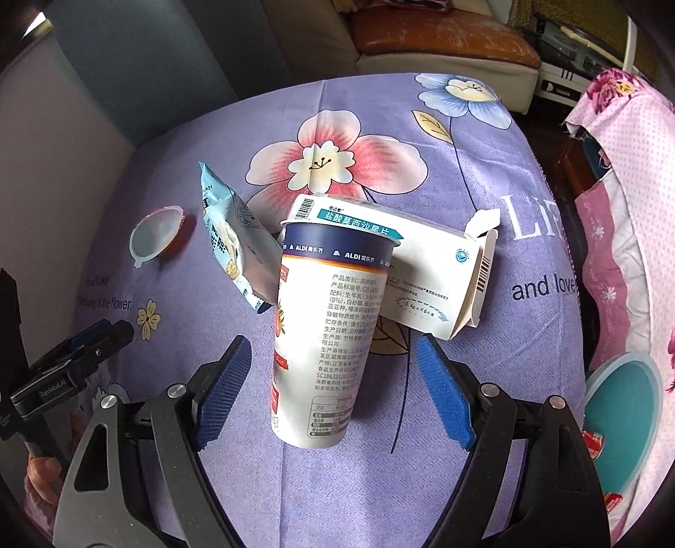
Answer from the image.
The camera is separated from the yogurt cup at (333,267) by 4 inches.
